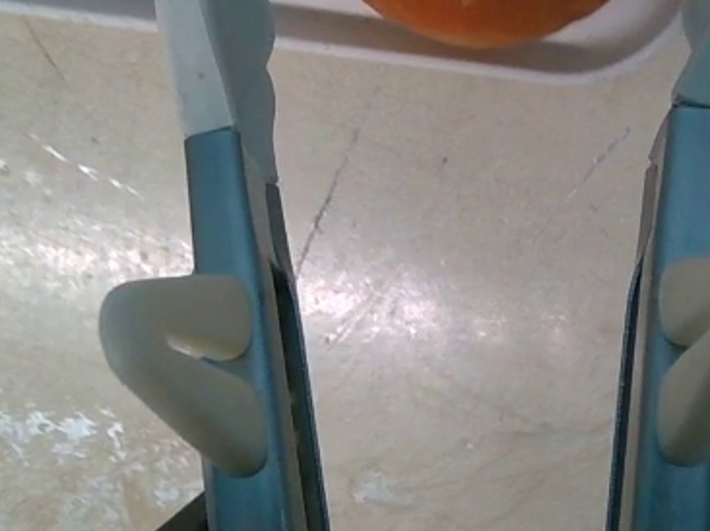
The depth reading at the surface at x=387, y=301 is twenty-three centimetres.
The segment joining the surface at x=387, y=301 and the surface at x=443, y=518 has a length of eight centimetres.
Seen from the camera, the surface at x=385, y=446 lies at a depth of twenty-five centimetres.
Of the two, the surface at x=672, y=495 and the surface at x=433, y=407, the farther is the surface at x=433, y=407.
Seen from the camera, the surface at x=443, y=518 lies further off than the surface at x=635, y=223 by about five centimetres.
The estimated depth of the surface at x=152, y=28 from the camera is twenty centimetres.
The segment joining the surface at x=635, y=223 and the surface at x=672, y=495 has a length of sixteen centimetres.
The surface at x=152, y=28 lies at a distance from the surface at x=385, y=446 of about fourteen centimetres.
